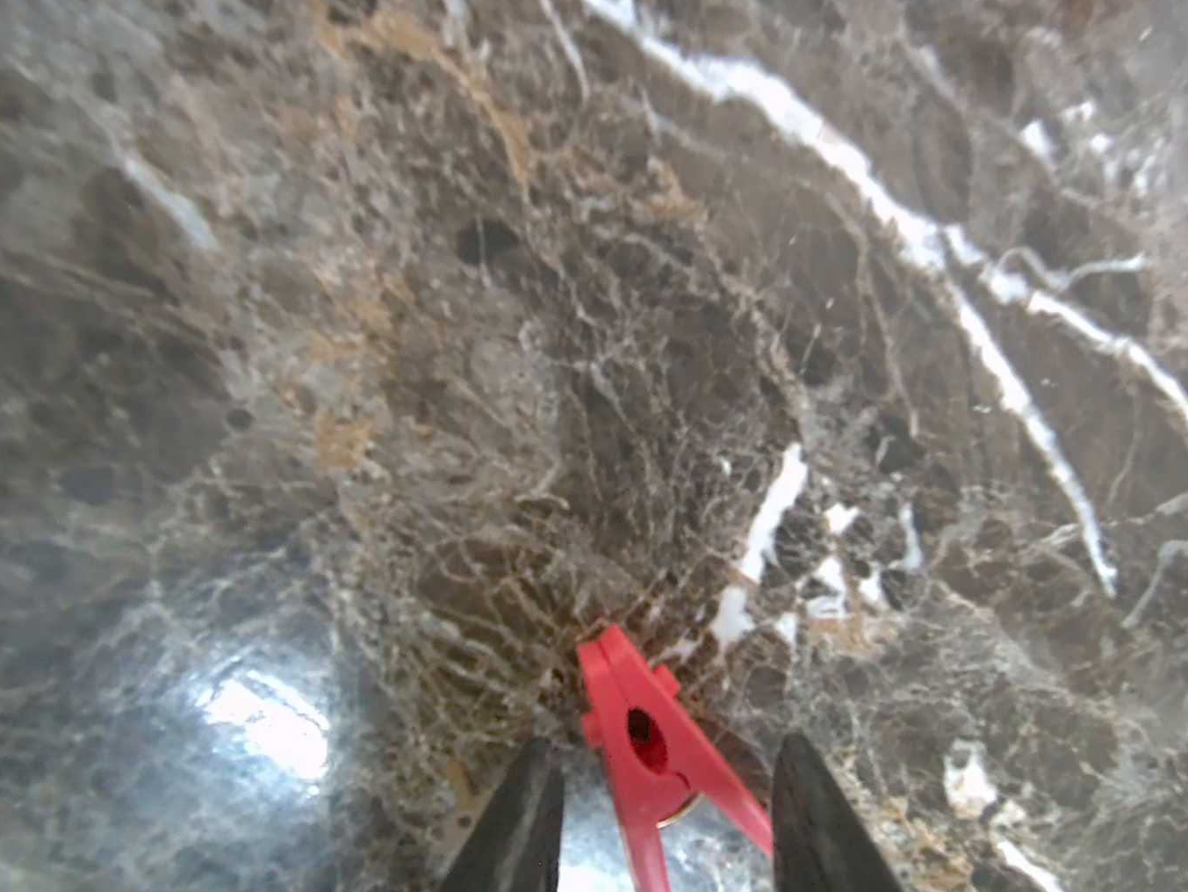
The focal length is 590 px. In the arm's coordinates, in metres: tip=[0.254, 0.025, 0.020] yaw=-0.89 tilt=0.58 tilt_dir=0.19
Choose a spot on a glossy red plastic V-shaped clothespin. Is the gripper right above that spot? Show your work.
Glossy red plastic V-shaped clothespin: at (649, 750)
Spot straight below the gripper: (656, 756)
Gap right in the picture ≈ 0.000 m
Gap up in the picture ≈ 0.000 m
Picture right, in the arm's axes = (cos(yaw), sin(yaw)) = (cos(-0.89), sin(-0.89)) = (0.629, -0.777)
Picture up, in the arm's axes = (-sin(yaw), cos(yaw)) = (0.777, 0.629)
Move = gap right × picture right + gap up × picture up = 0.000 × (0.629, -0.777) + 0.000 × (0.777, 0.629) = (0.000, 0.000) m
Goal = tip + move = (0.254, 0.025) + (0.000, 0.000) = (0.254, 0.025) m
Length of the move = √(0.000² + 0.000²) = 0.000 m
Lined up (within 0.02 m)? 0.000 < 0.02, so yes
